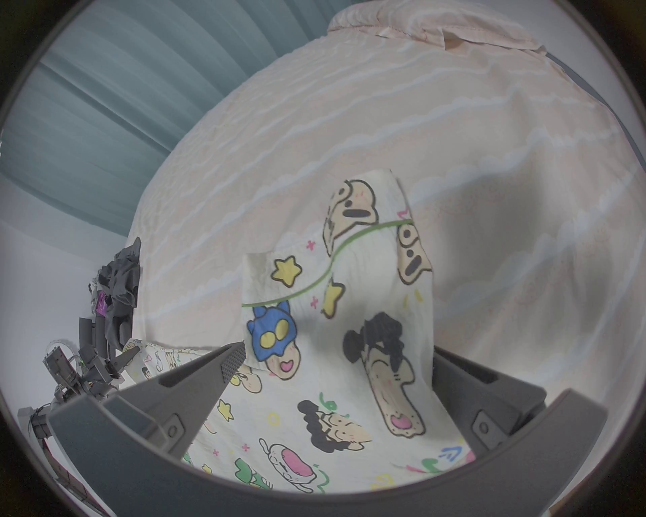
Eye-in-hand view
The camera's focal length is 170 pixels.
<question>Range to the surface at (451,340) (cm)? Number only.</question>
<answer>7.8</answer>
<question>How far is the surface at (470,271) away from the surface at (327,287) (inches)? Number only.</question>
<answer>3.5</answer>
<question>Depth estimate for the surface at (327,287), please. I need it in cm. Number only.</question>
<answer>11.4</answer>
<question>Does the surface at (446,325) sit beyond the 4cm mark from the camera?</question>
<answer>yes</answer>
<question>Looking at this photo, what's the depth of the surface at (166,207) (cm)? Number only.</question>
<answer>36.4</answer>
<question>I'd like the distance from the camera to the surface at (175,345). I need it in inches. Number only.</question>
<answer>7.4</answer>
